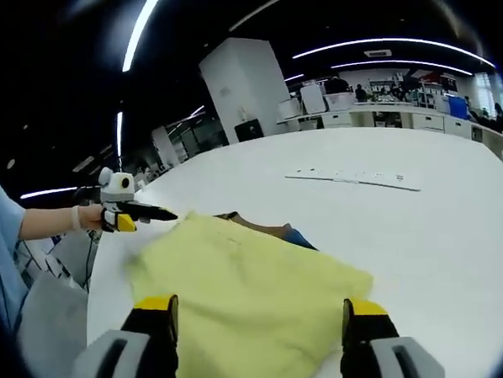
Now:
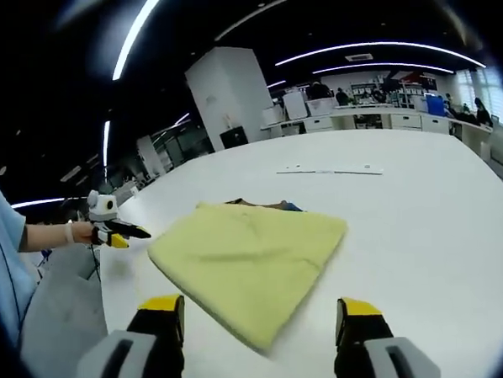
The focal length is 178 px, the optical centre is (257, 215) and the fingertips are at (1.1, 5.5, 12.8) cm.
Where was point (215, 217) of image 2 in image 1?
[199, 238]
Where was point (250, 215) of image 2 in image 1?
[238, 242]
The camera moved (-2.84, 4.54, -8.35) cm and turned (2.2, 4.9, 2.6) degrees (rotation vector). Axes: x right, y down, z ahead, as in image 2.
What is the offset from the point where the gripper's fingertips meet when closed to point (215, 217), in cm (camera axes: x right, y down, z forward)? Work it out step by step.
Same point in image 1: (199, 238)
Lens distortion: small
Corrected for the turn = (199, 238) rotated by (-2.2, -4.9, -2.6) degrees = (183, 249)
Disparity in x = 183 - 215 = -32 px
Pixels from centre = 183 - 257 = -74 px
Depth = (focal length × move right - pixels from centre × move ahead) / disparity = (178 × (-2.84) - (-74) × (-8.35)) / (-32) = (-505.52 - 617.9) / (-32) = -1123.42 / (-32) = 35.1 cm
Right of the camera = (x - centre x) × depth / focal length = (215 - 257) × 35.1 / 178 = -8.3 cm
Down from the camera = (y - centre y) × depth / focal length = (217 - 215) × 35.1 / 178 = 0.4 cm
Offset = (right, down, depth) - fingertips = (-8.3, 0.4, 35.1) - (1.1, 5.5, 12.8) = (-9.4, -5.1, 22.3) cm
Between the fingers? no
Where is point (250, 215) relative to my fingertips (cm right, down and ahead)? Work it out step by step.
Same point in image 1: (238, 242)
Lens distortion: small
Corrected for the turn = (238, 242) rotated by (-2.2, -4.9, -2.6) degrees = (224, 251)
Disparity in y = 251 - 215 = 36 px
Pixels from centre = 251 - 215 = 36 px
Depth = (focal length × move down - pixels from centre × move ahead) / disparity = (178 × 4.54 - 36 × (-8.35)) / 36 = (808.12 - (-300.6)) / 36 = 1108.72 / 36 = 30.8 cm
Right of the camera = (x - centre x) × depth / focal length = (250 - 257) × 30.8 / 178 = -1.2 cm
Down from the camera = (y - centre y) × depth / focal length = (215 - 215) × 30.8 / 178 = 0.0 cm
Offset = (right, down, depth) - fingertips = (-1.2, 0.0, 30.8) - (1.1, 5.5, 12.8) = (-2.3, -5.5, 18.0) cm
Between the fingers? no
